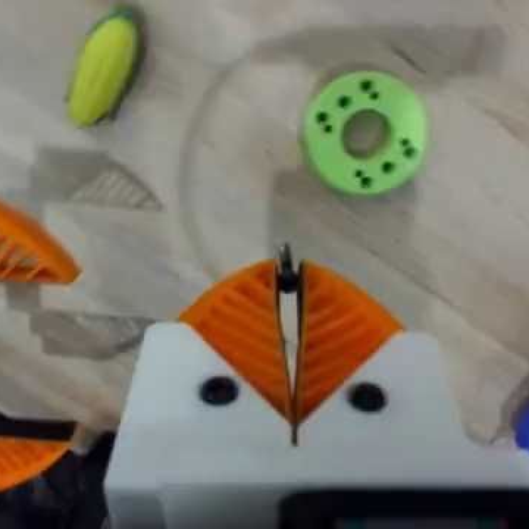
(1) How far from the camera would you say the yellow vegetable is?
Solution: around 36.7 centimetres
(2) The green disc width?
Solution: around 9.0 centimetres
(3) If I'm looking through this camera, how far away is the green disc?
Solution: around 39.0 centimetres
